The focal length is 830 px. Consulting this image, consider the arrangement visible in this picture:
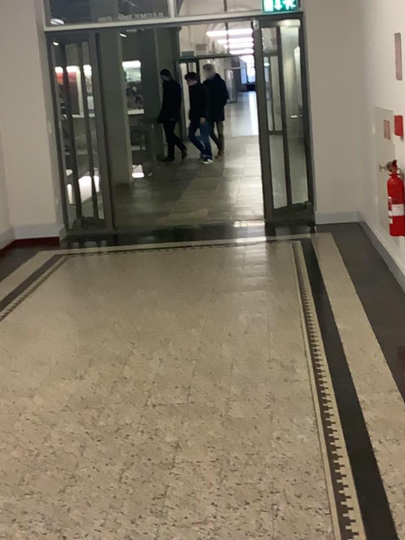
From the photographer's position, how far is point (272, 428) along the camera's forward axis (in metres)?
3.72

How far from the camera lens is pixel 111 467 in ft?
11.4

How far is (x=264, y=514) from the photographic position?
3025mm

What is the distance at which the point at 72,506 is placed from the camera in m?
3.20

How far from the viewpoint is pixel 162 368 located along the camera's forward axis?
4578 mm

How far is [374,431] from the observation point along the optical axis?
3.58 metres
